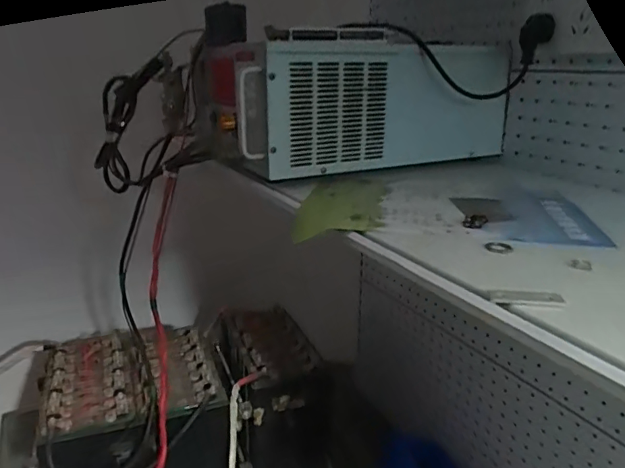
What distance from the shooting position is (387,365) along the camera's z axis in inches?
42.13

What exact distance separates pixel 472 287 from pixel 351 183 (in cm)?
30.6

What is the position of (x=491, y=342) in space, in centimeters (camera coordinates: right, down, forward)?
(29.3, 17.9, 83.6)

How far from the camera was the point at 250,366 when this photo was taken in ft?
2.858

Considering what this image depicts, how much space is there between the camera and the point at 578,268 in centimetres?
37.3

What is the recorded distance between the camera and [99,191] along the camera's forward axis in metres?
0.720

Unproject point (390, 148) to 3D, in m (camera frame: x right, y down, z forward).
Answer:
(0.105, -0.116, 0.686)

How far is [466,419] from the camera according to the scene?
2.915ft

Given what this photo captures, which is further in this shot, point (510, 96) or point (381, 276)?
point (381, 276)

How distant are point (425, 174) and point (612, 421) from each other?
40.7 cm

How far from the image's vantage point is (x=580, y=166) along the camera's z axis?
664 mm

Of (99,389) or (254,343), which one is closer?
(99,389)

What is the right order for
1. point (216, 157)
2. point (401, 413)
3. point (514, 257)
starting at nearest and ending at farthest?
point (514, 257), point (216, 157), point (401, 413)

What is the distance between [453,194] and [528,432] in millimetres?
451

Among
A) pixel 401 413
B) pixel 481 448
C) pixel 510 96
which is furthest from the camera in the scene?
pixel 401 413

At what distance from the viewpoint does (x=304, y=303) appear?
132.8cm

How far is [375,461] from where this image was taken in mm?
928

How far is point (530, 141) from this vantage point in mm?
726

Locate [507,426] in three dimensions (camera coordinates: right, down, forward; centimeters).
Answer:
(31.6, 31.3, 82.9)

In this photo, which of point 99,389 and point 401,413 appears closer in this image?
point 99,389

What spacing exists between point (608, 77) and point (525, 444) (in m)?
0.552

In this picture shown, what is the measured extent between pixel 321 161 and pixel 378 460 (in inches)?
23.36

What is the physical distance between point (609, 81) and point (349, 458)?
0.739 metres
